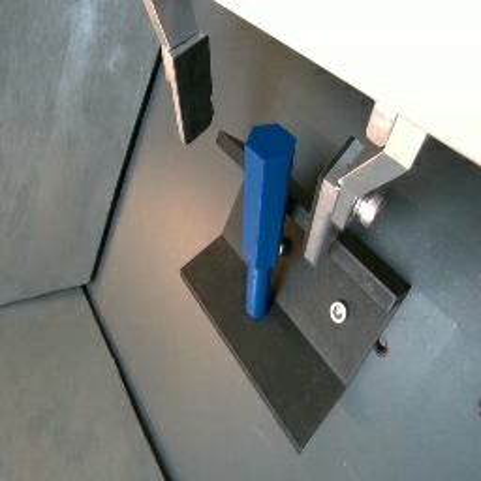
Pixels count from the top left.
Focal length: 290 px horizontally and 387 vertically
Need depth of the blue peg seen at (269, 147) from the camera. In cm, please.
12 cm

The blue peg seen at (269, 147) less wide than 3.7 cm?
yes

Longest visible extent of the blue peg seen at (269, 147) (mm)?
95 mm

